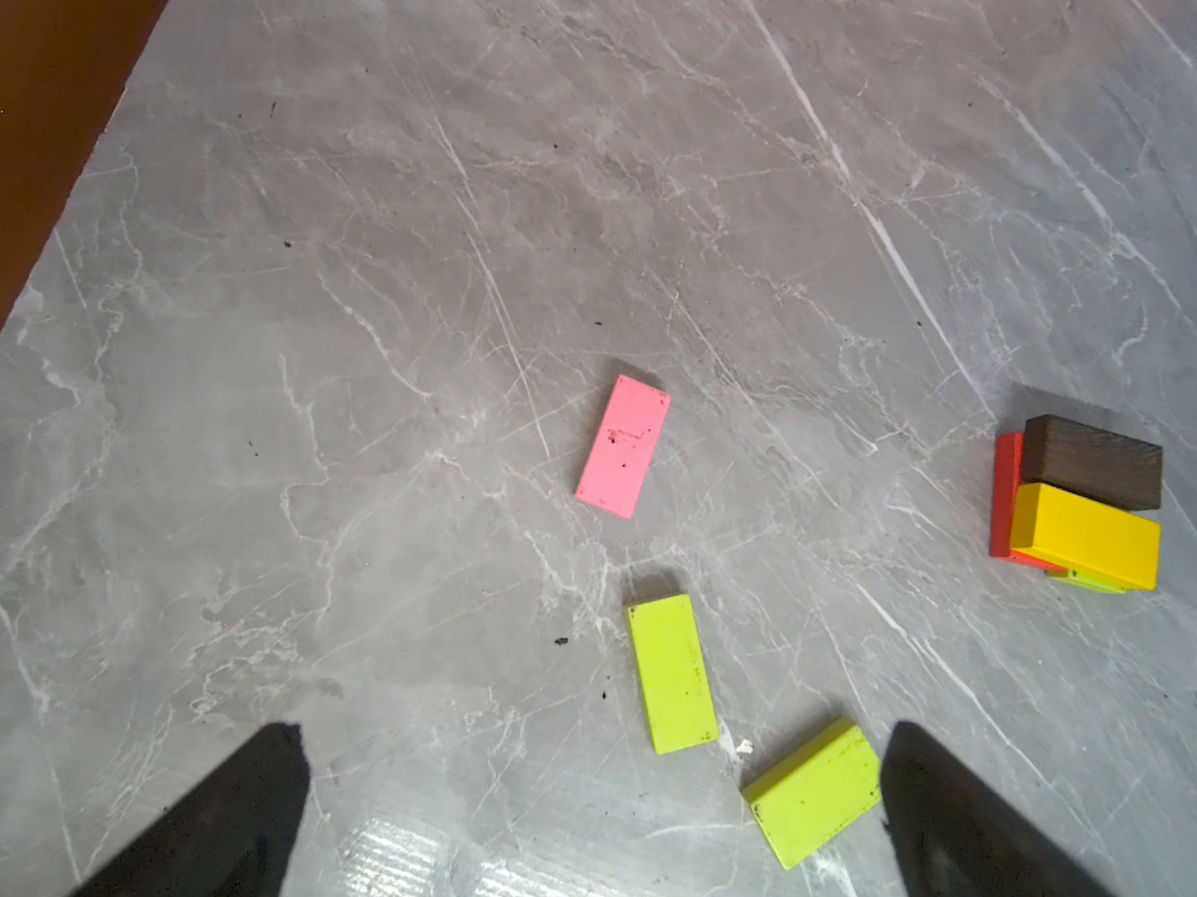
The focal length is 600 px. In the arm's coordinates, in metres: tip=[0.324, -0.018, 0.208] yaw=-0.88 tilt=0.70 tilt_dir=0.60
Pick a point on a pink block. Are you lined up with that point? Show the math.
Pink block: at (629, 431)
Spot straight below the gripper: (555, 634)
Offset right in the picture ~ 0.034 m
Offset up in the picture ~ 0.088 m
Picture right, in the arm's axes = (cos(yaw), sin(yaw)) = (cos(-0.88), sin(-0.88)) = (0.637, -0.771)
Picture up, in the arm's axes = (-sin(yaw), cos(yaw)) = (0.771, 0.637)
Move = offset right * picture right + offset up * picture up = 0.034 * (0.637, -0.771) + 0.088 * (0.771, 0.637) = (0.090, 0.030) m
New position = tip + move = (0.324, -0.018) + (0.090, 0.030) = (0.414, 0.012) m
Length of the move = sqrt(0.090**2 + 0.030**2) = 0.095 m
Lined up (within 0.02 m)? 0.095 >= 0.02, so no
